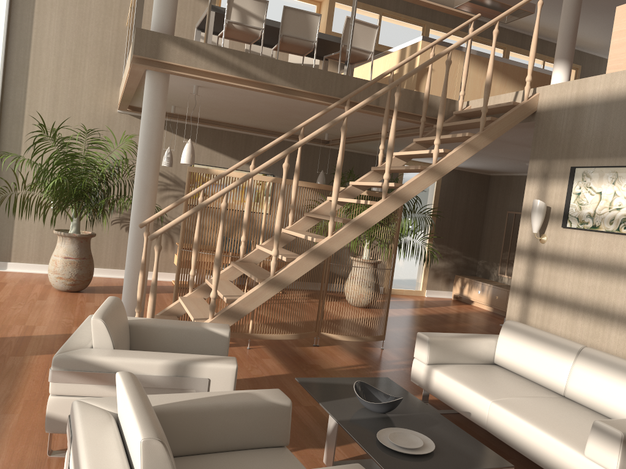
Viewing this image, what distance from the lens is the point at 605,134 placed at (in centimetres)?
406

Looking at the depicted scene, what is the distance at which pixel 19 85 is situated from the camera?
7.21 m

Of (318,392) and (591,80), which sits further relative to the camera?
(591,80)

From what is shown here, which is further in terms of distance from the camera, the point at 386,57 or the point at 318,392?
the point at 386,57

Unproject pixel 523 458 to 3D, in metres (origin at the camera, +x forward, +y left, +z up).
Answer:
(3.47, -1.35, -1.44)

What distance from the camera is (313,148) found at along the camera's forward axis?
8.83m

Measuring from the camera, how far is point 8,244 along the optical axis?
7.36 meters

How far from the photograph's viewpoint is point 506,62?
708cm

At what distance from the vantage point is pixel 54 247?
24.8ft

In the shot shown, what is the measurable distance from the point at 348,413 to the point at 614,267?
2.26 meters

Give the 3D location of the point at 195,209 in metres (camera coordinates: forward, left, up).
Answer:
(3.74, 0.81, 0.17)

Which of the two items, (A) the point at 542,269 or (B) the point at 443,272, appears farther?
(B) the point at 443,272

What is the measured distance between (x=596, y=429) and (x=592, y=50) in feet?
33.2

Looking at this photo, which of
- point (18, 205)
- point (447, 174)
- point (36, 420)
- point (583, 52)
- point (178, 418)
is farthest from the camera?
point (583, 52)

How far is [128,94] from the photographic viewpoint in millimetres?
6130

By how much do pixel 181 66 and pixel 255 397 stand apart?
10.7ft

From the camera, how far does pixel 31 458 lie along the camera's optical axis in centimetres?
272

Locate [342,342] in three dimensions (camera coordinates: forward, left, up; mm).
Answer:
(5811, -311, -1163)

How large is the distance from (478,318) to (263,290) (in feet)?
17.5

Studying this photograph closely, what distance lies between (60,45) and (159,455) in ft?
23.8

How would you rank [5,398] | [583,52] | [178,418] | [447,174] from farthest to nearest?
[583,52], [447,174], [5,398], [178,418]

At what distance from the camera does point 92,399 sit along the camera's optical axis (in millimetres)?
2137

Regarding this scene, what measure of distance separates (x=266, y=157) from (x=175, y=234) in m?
1.86
